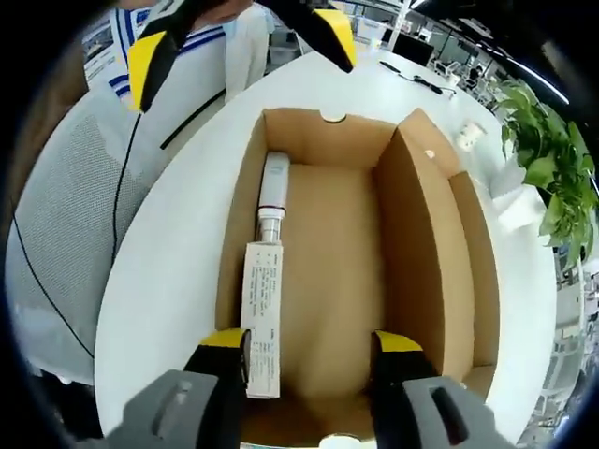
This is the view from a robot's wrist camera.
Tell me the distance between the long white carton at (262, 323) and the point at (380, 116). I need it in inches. 16.4 inches
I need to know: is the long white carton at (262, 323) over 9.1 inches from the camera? no
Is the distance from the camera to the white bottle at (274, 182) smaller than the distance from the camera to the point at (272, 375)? no
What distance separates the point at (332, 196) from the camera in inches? 9.3 inches
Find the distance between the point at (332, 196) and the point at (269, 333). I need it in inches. 6.8 inches
